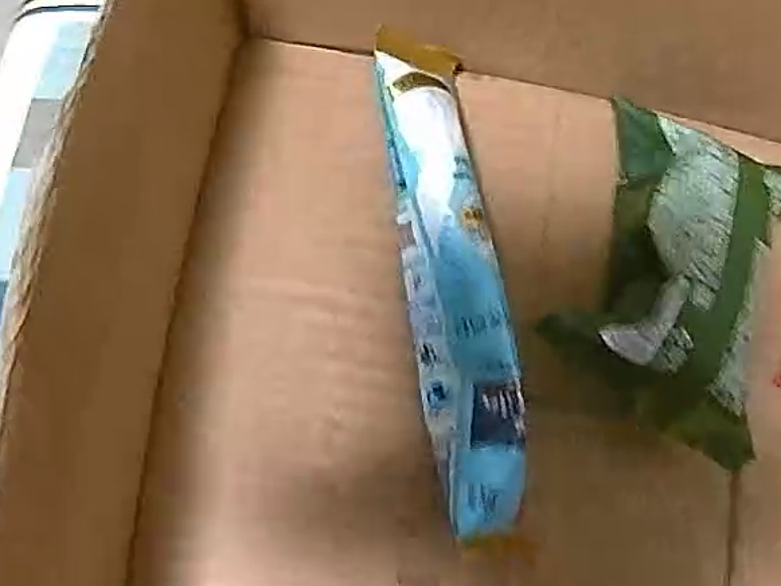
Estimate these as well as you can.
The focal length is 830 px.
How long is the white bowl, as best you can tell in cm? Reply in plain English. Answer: There isn't a white bowl in this view.
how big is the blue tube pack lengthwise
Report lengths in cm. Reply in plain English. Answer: 15.0 cm.
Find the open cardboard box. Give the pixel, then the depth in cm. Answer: (199, 28), 23.2 cm
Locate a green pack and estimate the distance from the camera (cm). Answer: (675, 282), 24.3 cm
